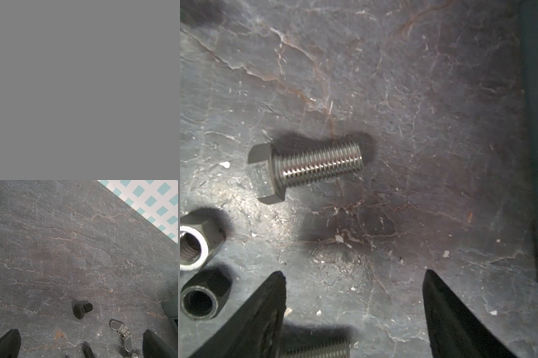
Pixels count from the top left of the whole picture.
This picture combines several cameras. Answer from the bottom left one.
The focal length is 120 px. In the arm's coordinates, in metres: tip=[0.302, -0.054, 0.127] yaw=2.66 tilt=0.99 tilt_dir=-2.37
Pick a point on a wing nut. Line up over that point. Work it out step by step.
Wing nut: pixel (121, 332)
Where the gripper would land: (44, 335)
Error right in the image ≈ 0.141 m
Error up in the image ≈ 0.002 m
Image right, in the arm's axes = (cos(yaw), sin(yaw)) = (cos(2.66), sin(2.66)) = (-0.886, 0.463)
Image up, in the arm's axes = (-sin(yaw), cos(yaw)) = (-0.463, -0.886)
Move = error right × image right + error up × image up = 0.141 × (-0.886, 0.463) + 0.002 × (-0.463, -0.886) = (-0.126, 0.064) m
Target = tip + move = (0.302, -0.054) + (-0.126, 0.064) = (0.176, 0.010) m
Distance to move = √((-0.126)² + 0.064²) = 0.141 m
Lined up already (within 0.02 m)? 0.141 ≥ 0.02, so no
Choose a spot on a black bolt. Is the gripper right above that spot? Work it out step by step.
Black bolt: pixel (82, 311)
Where the gripper would land: (44, 335)
Error right in the image ≈ 0.054 m
Error up in the image ≈ 0.032 m
Image right, in the arm's axes = (cos(yaw), sin(yaw)) = (cos(2.66), sin(2.66)) = (-0.886, 0.463)
Image up, in the arm's axes = (-sin(yaw), cos(yaw)) = (-0.463, -0.886)
Move = error right × image right + error up × image up = 0.054 × (-0.886, 0.463) + 0.032 × (-0.463, -0.886) = (-0.063, -0.003) m
Target = tip + move = (0.302, -0.054) + (-0.063, -0.003) = (0.239, -0.057) m
Distance to move = √((-0.063)² + (-0.003)²) = 0.063 m
Lined up (within 0.02 m)? 0.063 ≥ 0.02, so no
